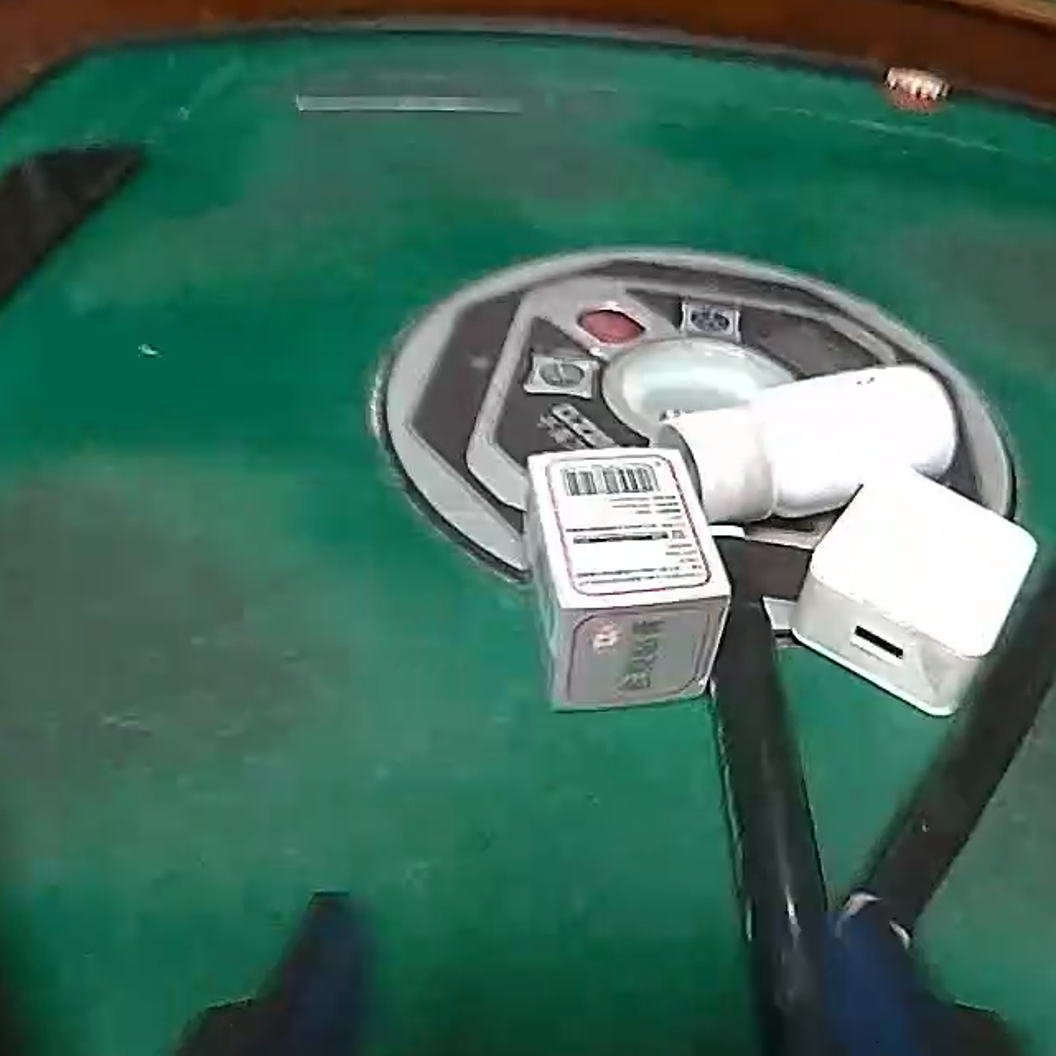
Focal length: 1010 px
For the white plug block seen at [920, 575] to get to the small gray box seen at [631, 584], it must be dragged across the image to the left.
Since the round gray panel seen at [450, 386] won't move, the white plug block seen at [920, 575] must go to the left in the image to meet it.
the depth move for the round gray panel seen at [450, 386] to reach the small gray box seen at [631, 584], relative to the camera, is closer
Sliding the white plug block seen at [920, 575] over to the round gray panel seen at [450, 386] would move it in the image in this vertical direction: up.
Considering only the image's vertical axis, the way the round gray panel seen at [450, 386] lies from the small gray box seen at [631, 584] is up.
